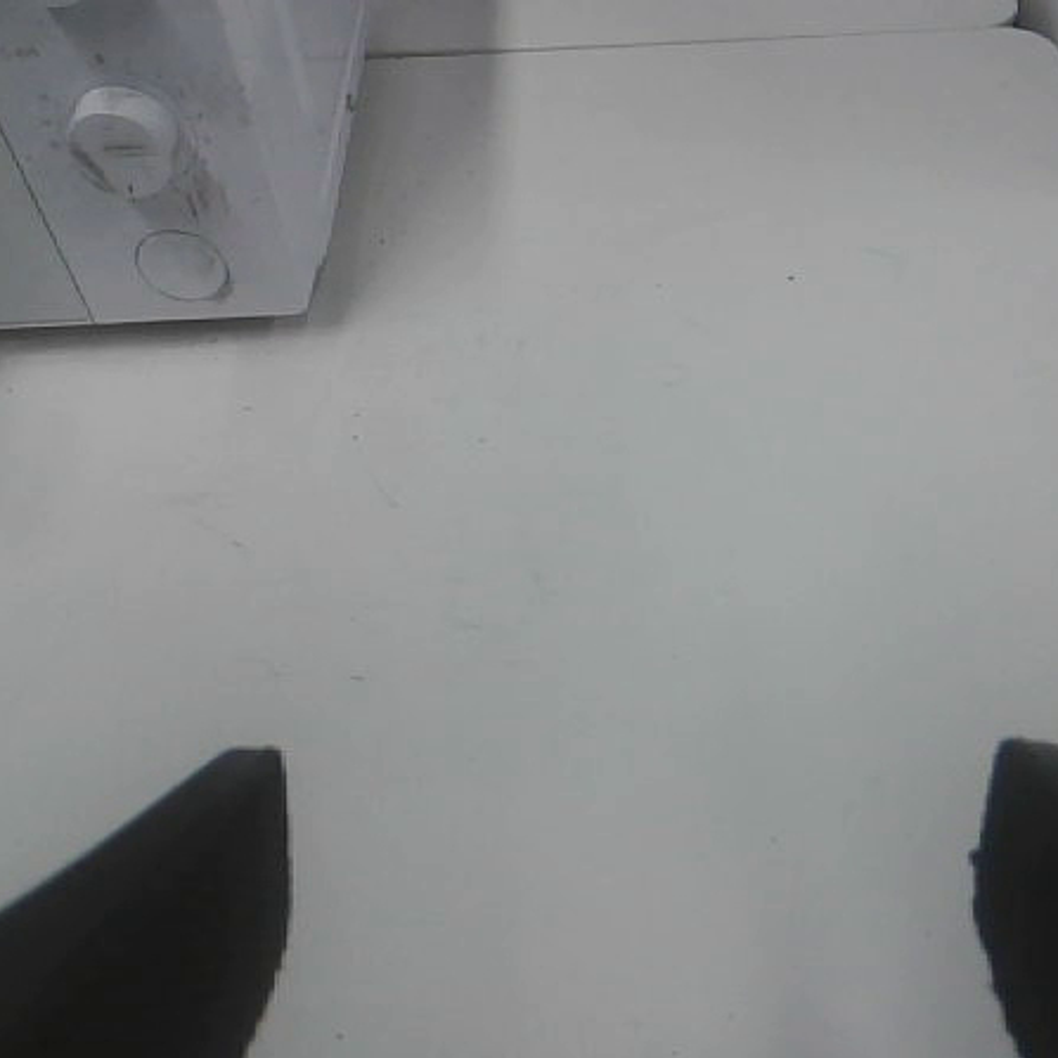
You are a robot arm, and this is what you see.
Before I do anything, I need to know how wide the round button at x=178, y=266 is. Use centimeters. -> ~3.5 cm
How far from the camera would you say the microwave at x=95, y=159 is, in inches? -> ~17.1 in
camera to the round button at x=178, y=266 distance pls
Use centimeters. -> ~49.1 cm
